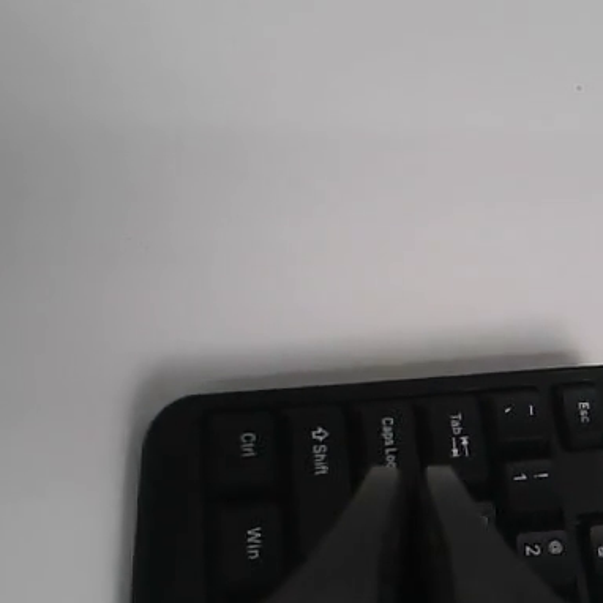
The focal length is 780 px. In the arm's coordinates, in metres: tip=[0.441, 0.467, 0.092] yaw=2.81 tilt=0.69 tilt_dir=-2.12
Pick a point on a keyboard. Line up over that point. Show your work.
Keyboard: pixel (250, 474)
Spot straight below the gripper: (334, 581)
Gap right in the image ≈ -0.026 m
Gap up in the image ≈ 0.025 m
Image right, in the arm's axes = (cos(yaw), sin(yaw)) = (cos(2.81), sin(2.81)) = (-0.946, 0.326)
Image up, in the arm's axes = (-sin(yaw), cos(yaw)) = (-0.326, -0.946)
Move = gap right × image right + gap up × image up = -0.026 × (-0.946, 0.326) + 0.025 × (-0.326, -0.946) = (0.016, -0.032) m
Goal = tip + move = (0.441, 0.467) + (0.016, -0.032) = (0.457, 0.435) m
Length of the move = √(0.016² + (-0.032)²) = 0.036 m
Lined up already (within 0.02 m)? 0.036 ≥ 0.02, so no
